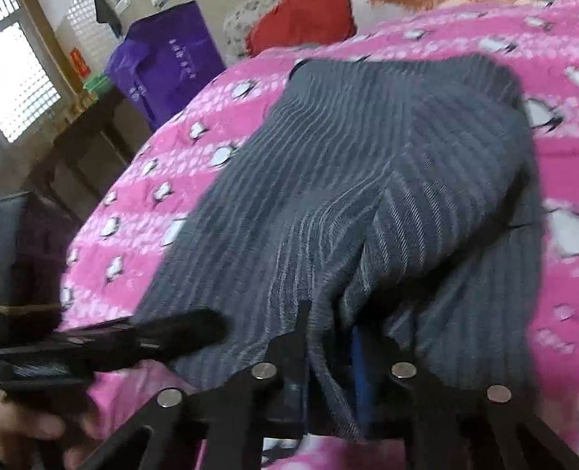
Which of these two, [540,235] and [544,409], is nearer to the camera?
[544,409]

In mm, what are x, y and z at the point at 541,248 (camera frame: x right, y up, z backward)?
(145, -9, -136)

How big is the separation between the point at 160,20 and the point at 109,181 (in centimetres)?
211.3

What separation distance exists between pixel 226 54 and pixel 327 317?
51.96 inches

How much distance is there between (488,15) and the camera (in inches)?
11.87

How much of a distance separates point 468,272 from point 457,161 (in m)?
0.057

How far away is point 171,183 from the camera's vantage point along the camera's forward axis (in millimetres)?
436

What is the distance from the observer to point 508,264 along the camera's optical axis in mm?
136

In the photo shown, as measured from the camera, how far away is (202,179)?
0.395 m

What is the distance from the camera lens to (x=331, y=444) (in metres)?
0.128

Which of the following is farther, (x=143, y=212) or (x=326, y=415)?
(x=143, y=212)

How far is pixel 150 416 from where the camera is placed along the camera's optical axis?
62mm

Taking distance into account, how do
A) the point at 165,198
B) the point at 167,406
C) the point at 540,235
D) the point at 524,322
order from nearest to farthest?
the point at 167,406 → the point at 524,322 → the point at 540,235 → the point at 165,198

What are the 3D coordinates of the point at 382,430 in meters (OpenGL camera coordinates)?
(0.022, -0.049, -0.063)

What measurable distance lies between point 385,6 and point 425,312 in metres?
0.835

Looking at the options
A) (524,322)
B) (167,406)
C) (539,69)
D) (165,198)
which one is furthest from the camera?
(165,198)

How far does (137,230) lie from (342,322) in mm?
370

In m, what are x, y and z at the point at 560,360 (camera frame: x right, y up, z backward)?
(0.129, -0.063, -0.097)

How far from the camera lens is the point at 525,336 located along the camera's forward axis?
0.376 feet

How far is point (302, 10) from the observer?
77.8 cm

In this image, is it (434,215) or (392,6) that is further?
(392,6)

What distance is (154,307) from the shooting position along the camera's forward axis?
174 millimetres
